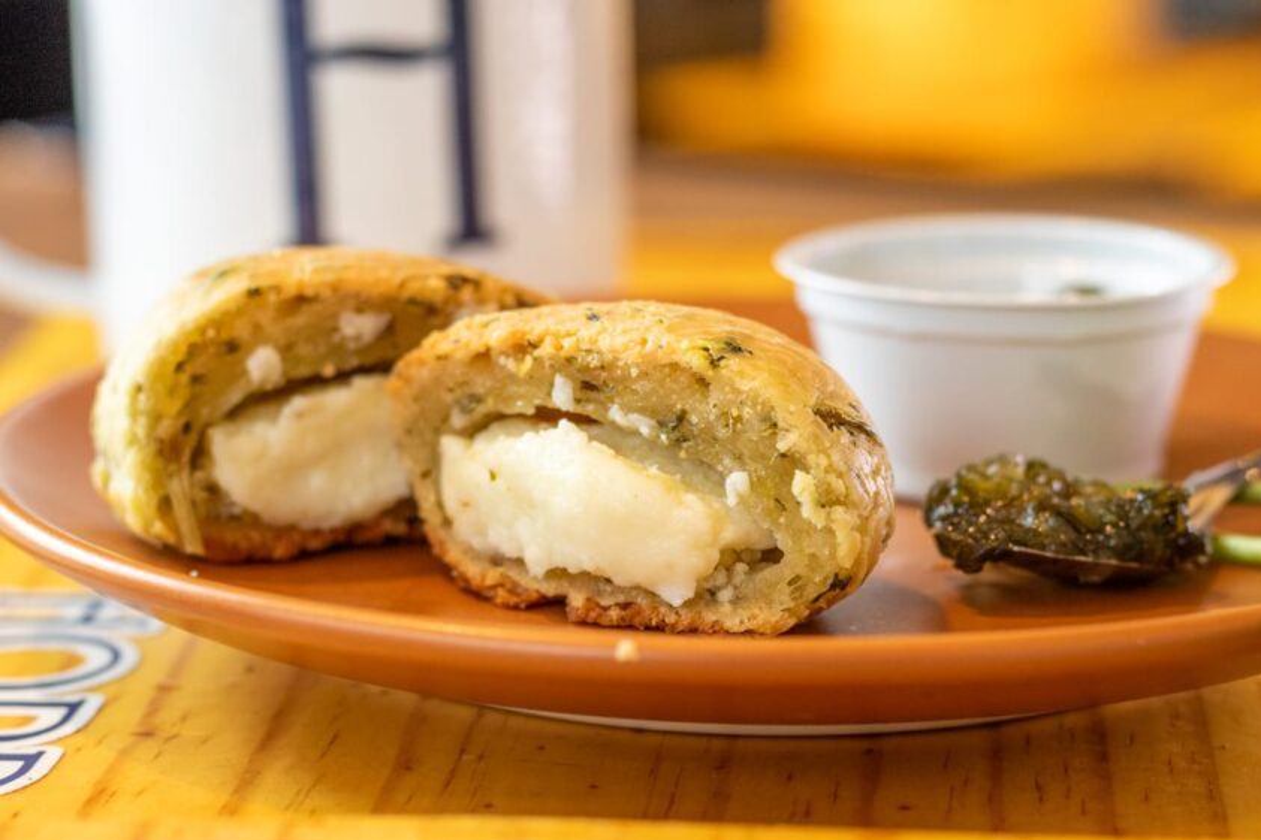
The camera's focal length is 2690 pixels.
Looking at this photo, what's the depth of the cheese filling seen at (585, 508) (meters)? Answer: About 0.327 m from the camera.
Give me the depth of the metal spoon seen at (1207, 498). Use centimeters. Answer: The camera is 37.2 cm from the metal spoon seen at (1207, 498).
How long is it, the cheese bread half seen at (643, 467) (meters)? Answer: I make the cheese bread half seen at (643, 467) about 0.061 m.
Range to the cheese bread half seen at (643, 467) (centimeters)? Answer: Its depth is about 32.7 cm.
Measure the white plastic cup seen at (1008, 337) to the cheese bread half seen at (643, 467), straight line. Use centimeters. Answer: It comes to 8.4 cm.
